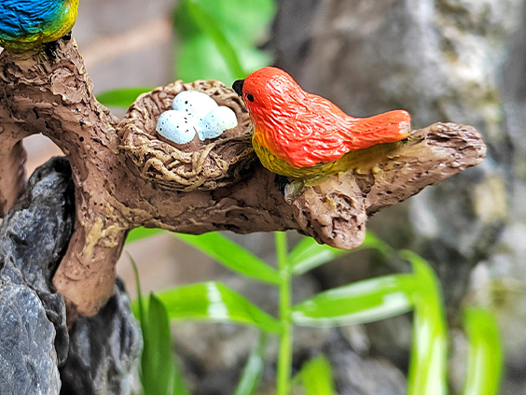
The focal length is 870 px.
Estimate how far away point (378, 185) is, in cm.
19.1
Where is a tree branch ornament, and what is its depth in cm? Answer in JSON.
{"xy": [192, 169], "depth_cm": 19.5}
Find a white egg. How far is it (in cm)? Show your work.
Pixel: (193, 103)
Opposite edges: (173, 100), (215, 105)
Span in pixels = √((215 − 173)² + (105 − 100)²) = 42 px
Physical span ≈ 1.0 cm
Depth = focal length × physical span / span in pixels = 870 × 1.0 / 42 = 20.7 cm
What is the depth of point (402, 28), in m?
0.35
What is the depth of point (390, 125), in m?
0.18
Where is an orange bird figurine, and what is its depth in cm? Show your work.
Pixel: (311, 128)
Opposite edges: (232, 87), (404, 137)
Span in pixels = √((404 − 232)² + (137 − 87)²) = 179 px
Physical span ≈ 3.8 cm
Depth = focal length × physical span / span in pixels = 870 × 3.8 / 179 = 18.5 cm
